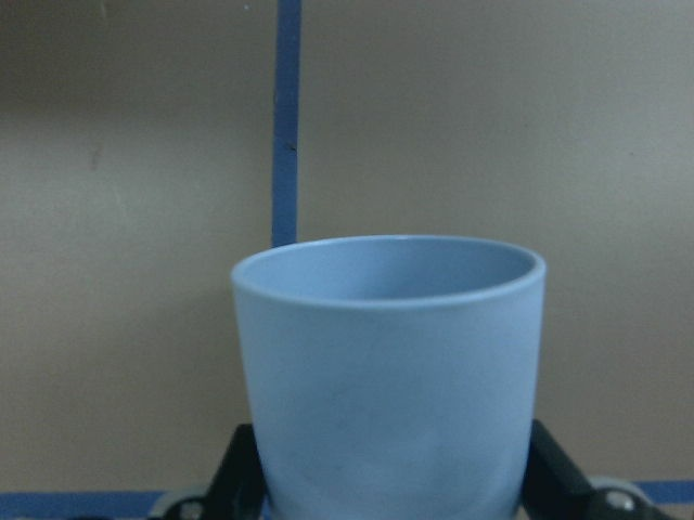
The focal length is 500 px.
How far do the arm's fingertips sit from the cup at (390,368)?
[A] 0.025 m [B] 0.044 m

B

